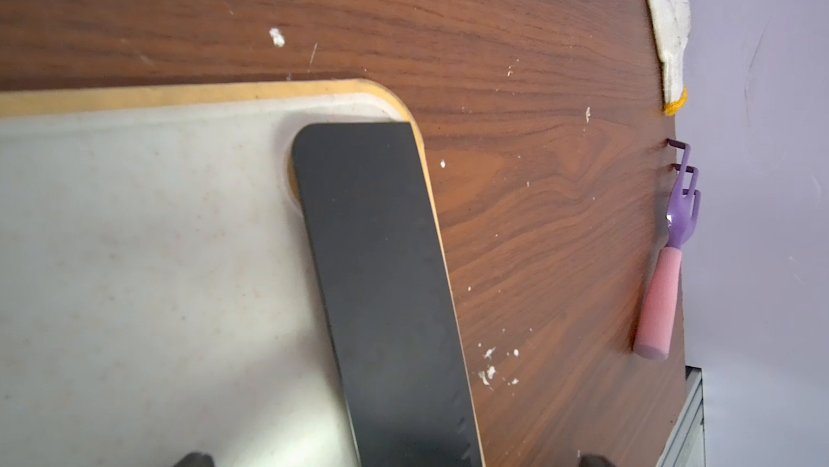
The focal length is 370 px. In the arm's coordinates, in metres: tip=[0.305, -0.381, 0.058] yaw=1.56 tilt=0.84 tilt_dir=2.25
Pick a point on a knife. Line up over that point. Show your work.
Knife: pixel (374, 268)
Going straight down, the gripper lands at: (327, 410)
Offset right in the picture ≈ 0.018 m
Offset up in the picture ≈ 0.043 m
Picture right, in the arm's axes = (cos(yaw), sin(yaw)) = (cos(1.56), sin(1.56)) = (0.011, 1.000)
Picture up, in the arm's axes = (-sin(yaw), cos(yaw)) = (-1.000, 0.011)
Move = offset right × picture right + offset up × picture up = 0.018 × (0.011, 1.000) + 0.043 × (-1.000, 0.011) = (-0.043, 0.018) m
Target = tip + move = (0.305, -0.381) + (-0.043, 0.018) = (0.262, -0.363) m
Distance to move = √((-0.043)² + 0.018²) = 0.047 m
Lined up before the move (within 0.02 m)? 0.047 ≥ 0.02, so no
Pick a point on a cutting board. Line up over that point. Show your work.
Cutting board: pixel (98, 268)
Going straight down, the gripper lands at: (327, 410)
Offset right in the picture ≈ -0.060 m
Offset up in the picture ≈ 0.045 m
Picture right, in the arm's axes = (cos(yaw), sin(yaw)) = (cos(1.56), sin(1.56)) = (0.011, 1.000)
Picture up, in the arm's axes = (-sin(yaw), cos(yaw)) = (-1.000, 0.011)
Move = offset right × picture right + offset up × picture up = -0.060 × (0.011, 1.000) + 0.045 × (-1.000, 0.011) = (-0.046, -0.060) m
Target = tip + move = (0.305, -0.381) + (-0.046, -0.060) = (0.259, -0.441) m
Distance to move = √((-0.046)² + (-0.060)²) = 0.076 m
Lined up before the move (within 0.02 m)? 0.076 ≥ 0.02, so no
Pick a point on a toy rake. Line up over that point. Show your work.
Toy rake: pixel (662, 286)
Going straight down, the gripper lands at: (327, 410)
Offset right in the picture ≈ 0.320 m
Offset up in the picture ≈ 0.022 m
Picture right, in the arm's axes = (cos(yaw), sin(yaw)) = (cos(1.56), sin(1.56)) = (0.011, 1.000)
Picture up, in the arm's axes = (-sin(yaw), cos(yaw)) = (-1.000, 0.011)
Move = offset right × picture right + offset up × picture up = 0.320 × (0.011, 1.000) + 0.022 × (-1.000, 0.011) = (-0.018, 0.320) m
Target = tip + move = (0.305, -0.381) + (-0.018, 0.320) = (0.287, -0.061) m
Distance to move = √((-0.018)² + 0.320²) = 0.321 m
Lined up before the move (within 0.02 m)? 0.321 ≥ 0.02, so no
